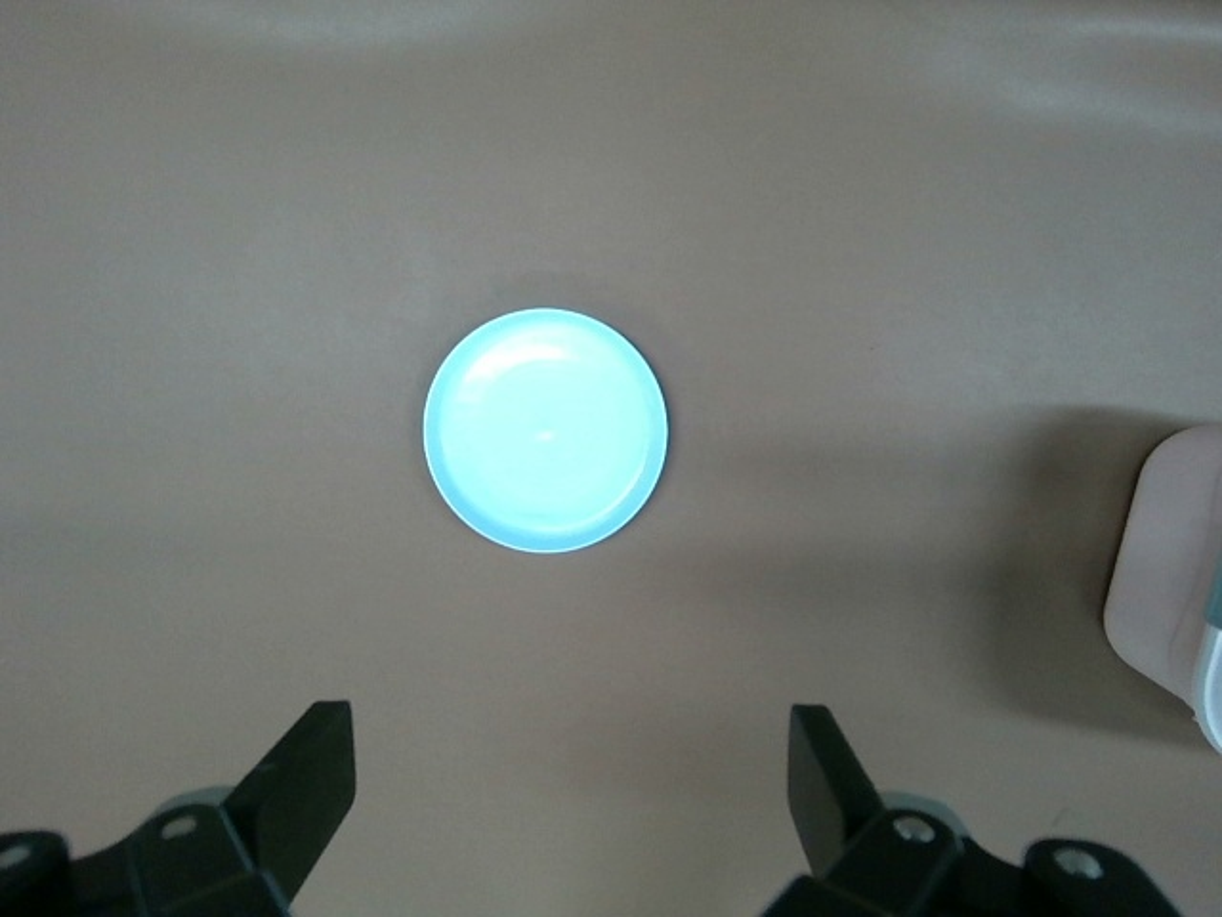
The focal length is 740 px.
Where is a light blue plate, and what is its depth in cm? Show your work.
Location: (545, 430)
Endpoints: (422, 430), (669, 430)
Apparent size = 669 − 422 = 247 px
Real size ≈ 18.9 cm
Depth = focal length × real size ÷ apparent size = 740 × 18.9 ÷ 247 = 56.6 cm
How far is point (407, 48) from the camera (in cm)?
55.4
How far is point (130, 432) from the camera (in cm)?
58.8
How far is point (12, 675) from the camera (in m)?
0.610
